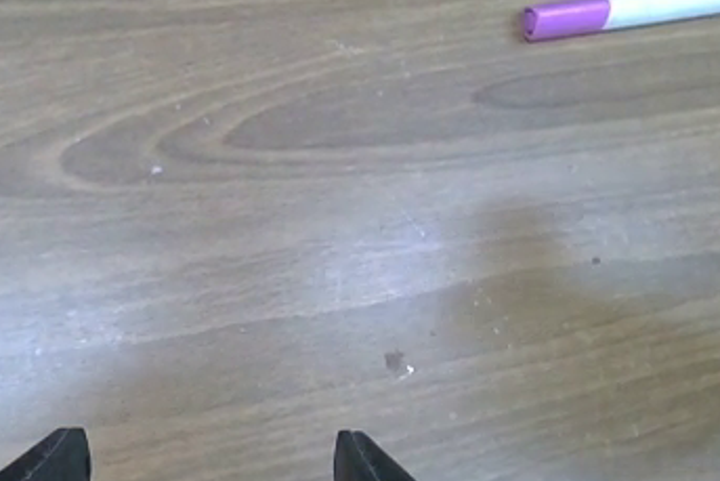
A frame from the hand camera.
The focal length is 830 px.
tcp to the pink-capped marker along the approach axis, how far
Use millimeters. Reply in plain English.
Close to 218 mm.
